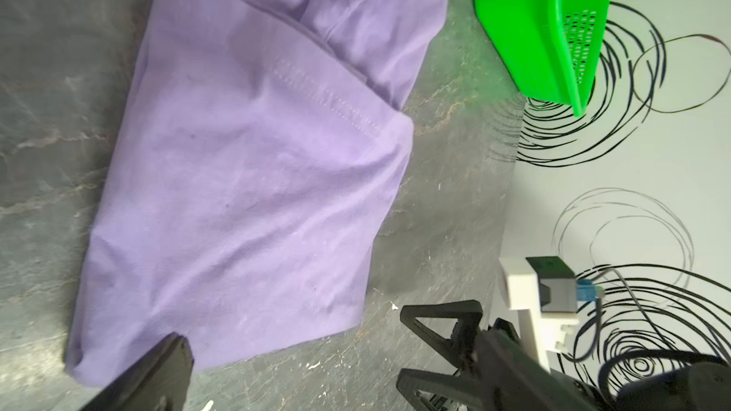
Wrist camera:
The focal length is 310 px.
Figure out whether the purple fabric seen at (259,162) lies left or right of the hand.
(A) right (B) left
B
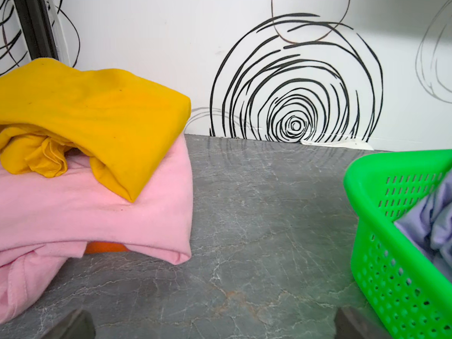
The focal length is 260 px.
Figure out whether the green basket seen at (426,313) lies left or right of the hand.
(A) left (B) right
B
